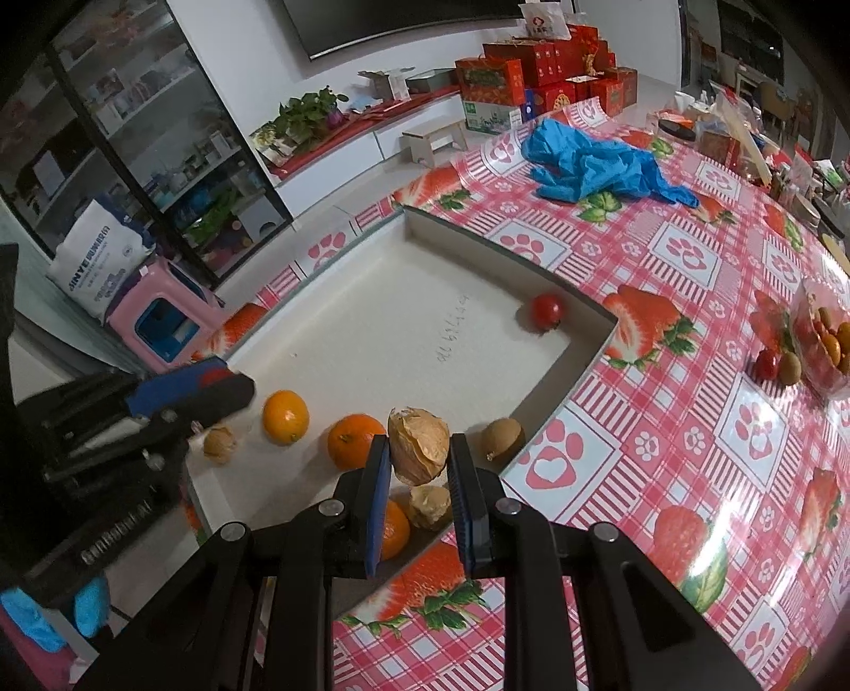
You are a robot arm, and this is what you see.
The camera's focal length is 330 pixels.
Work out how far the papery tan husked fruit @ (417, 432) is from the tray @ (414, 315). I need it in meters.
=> roughly 0.154 meters
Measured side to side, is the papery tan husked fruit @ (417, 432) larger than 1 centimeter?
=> yep
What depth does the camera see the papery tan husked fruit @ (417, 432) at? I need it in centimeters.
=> roughly 10.8 centimeters
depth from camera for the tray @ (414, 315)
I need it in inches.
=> roughly 9.8 inches
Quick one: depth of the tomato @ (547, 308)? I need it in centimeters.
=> roughly 20.4 centimeters
